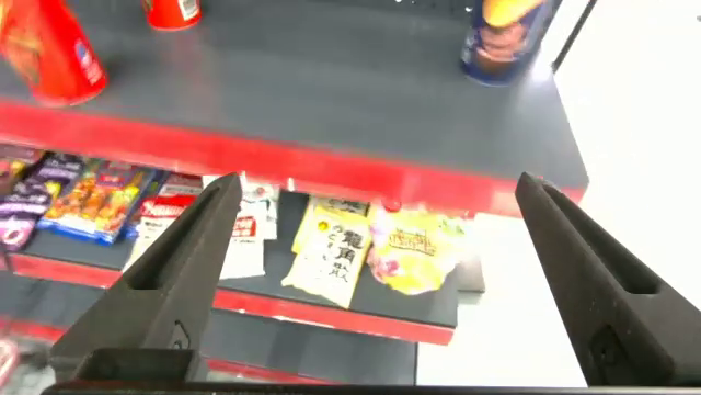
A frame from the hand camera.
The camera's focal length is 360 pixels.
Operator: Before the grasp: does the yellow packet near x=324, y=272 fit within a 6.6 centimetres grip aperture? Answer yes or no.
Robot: No.
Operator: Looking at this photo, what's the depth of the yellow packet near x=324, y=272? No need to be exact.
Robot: 69 centimetres.
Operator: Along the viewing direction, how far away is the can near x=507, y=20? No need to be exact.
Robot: 36 centimetres.
